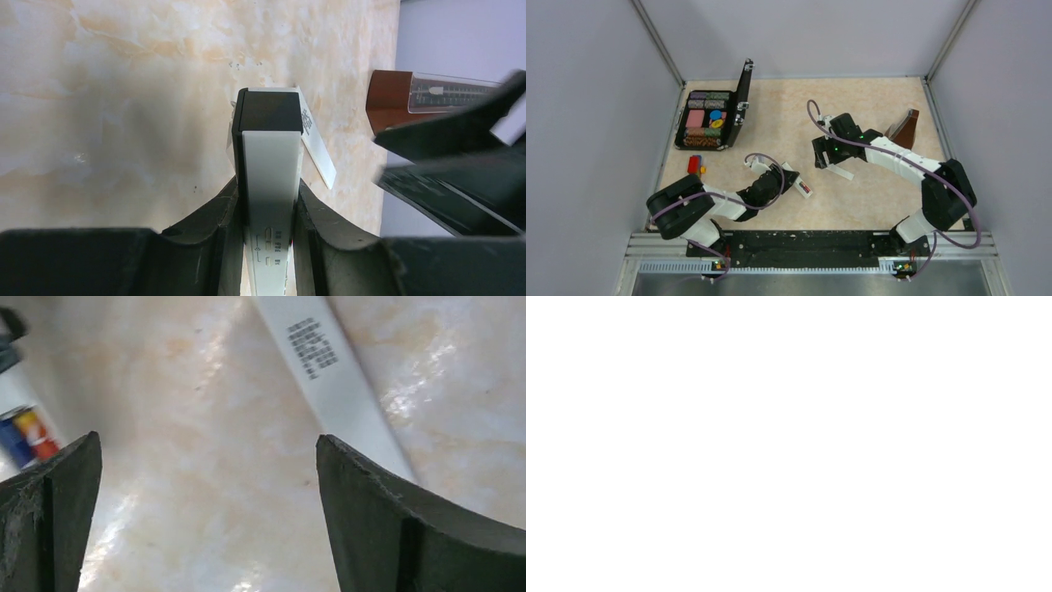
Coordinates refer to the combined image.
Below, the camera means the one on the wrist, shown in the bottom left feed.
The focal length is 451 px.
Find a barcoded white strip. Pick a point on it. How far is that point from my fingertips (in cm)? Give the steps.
Where the fingertips would meet: pixel (208, 444), depth: about 14.9 cm
Barcoded white strip: pixel (328, 364), depth: about 21.1 cm
Ahead = object depth - fingertip depth = 21.1 - 14.9 = 6.2 cm
Right of the fingertips: about 5.5 cm
Down from the fingertips: about -2.9 cm
Distance = sqrt(ahead^2 + right^2 + down^2) = sqrt(6.2^2 + 5.5^2 + (-2.9)^2) = 8.8 cm
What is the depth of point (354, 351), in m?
0.207
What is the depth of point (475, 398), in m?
0.199
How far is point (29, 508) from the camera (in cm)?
9.1
